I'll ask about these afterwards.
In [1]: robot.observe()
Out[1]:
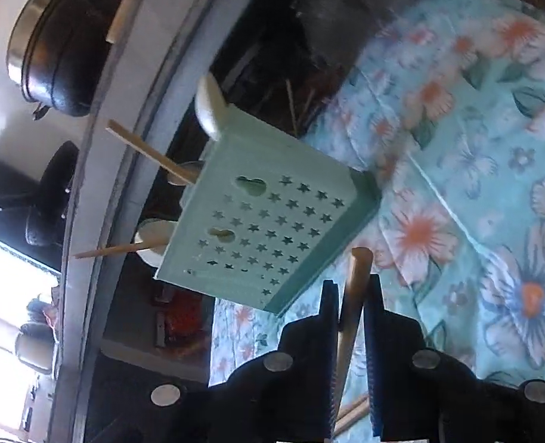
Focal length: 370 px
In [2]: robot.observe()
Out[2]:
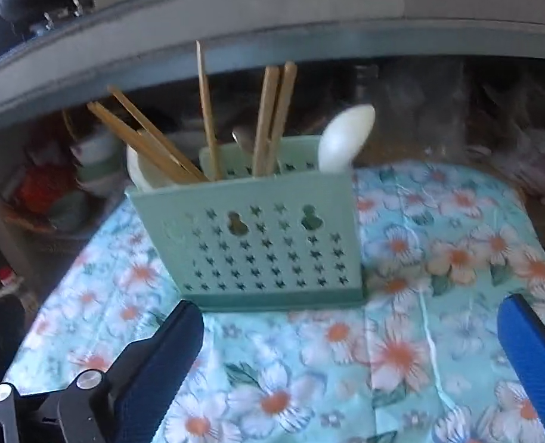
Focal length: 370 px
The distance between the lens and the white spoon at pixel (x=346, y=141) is 24 centimeters.
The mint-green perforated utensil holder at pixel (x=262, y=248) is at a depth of 30 centimeters.
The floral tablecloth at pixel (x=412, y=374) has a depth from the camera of 25 centimeters.
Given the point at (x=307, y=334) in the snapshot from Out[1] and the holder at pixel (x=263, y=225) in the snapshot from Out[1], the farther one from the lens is the holder at pixel (x=263, y=225) in the snapshot from Out[1].
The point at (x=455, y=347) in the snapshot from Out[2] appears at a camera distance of 26 centimeters.
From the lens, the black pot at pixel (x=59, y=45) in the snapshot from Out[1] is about 52 centimeters away.
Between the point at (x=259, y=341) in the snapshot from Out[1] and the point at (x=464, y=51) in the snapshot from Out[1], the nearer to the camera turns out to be the point at (x=464, y=51) in the snapshot from Out[1].
